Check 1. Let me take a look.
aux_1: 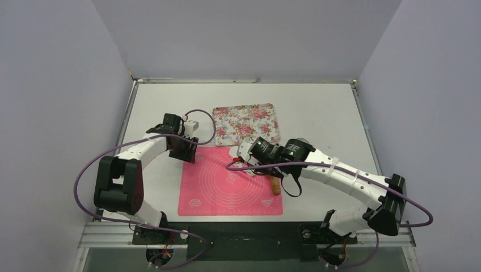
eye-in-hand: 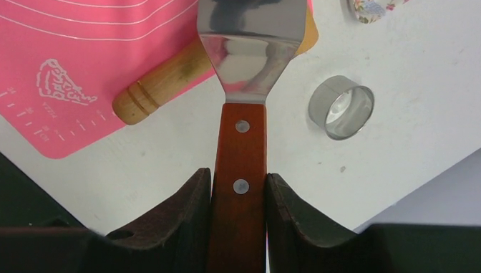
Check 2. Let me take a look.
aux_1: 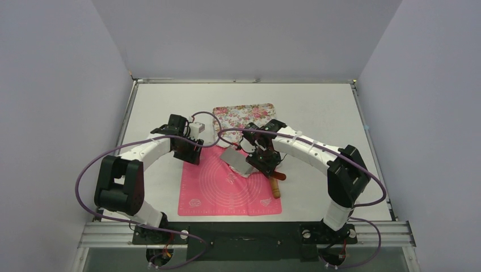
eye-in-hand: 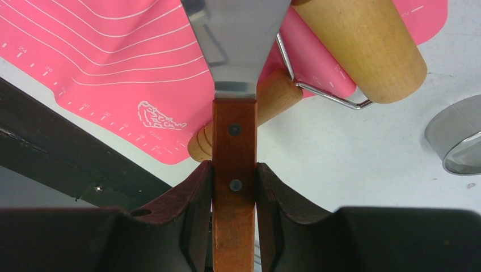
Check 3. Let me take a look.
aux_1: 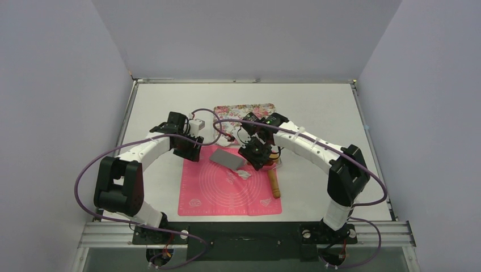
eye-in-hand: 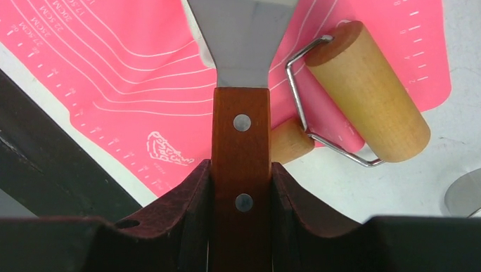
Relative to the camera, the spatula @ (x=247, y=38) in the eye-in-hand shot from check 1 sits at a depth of 14.2cm.
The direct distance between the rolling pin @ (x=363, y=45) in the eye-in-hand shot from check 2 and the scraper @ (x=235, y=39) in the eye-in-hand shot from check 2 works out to 7.5cm.
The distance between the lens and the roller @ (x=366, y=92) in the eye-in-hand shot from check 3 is 17.8cm.
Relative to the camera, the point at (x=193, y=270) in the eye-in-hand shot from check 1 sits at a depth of 8.1cm.
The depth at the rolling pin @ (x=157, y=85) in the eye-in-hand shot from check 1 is 25.5cm.
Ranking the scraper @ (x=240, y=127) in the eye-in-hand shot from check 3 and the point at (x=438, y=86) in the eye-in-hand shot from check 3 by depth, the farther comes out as the point at (x=438, y=86) in the eye-in-hand shot from check 3.
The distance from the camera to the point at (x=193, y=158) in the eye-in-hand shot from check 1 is 34.1cm.
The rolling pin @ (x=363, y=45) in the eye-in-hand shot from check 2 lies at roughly 13.5cm from the camera.
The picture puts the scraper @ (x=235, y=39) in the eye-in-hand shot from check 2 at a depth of 11.1cm.
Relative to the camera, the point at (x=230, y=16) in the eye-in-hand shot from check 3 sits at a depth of 11.8cm.
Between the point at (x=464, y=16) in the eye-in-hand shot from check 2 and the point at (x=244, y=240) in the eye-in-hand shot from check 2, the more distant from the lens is the point at (x=464, y=16) in the eye-in-hand shot from check 2.
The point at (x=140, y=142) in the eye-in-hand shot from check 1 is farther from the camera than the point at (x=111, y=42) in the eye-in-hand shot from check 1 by 6.0cm.
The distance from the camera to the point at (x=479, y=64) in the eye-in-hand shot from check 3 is 19.8cm.
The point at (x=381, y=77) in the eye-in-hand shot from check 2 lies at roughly 15.0cm from the camera.
